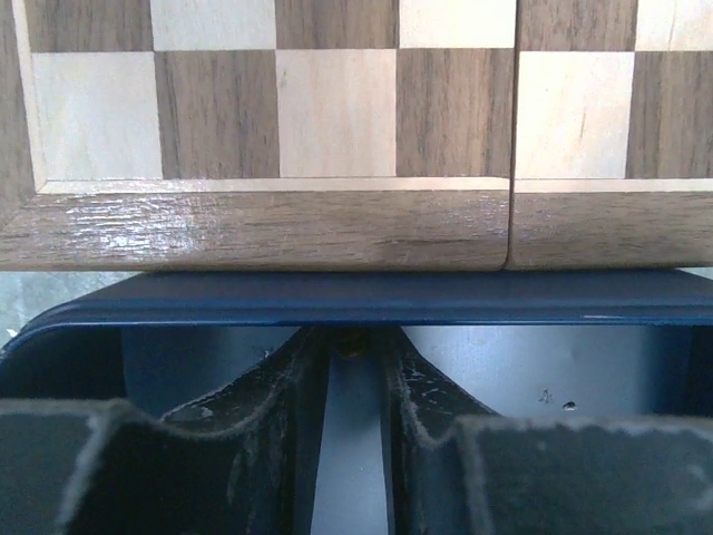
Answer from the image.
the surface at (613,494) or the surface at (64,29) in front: the surface at (613,494)
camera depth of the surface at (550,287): 112mm
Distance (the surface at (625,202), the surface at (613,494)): 110mm
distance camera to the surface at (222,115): 120mm
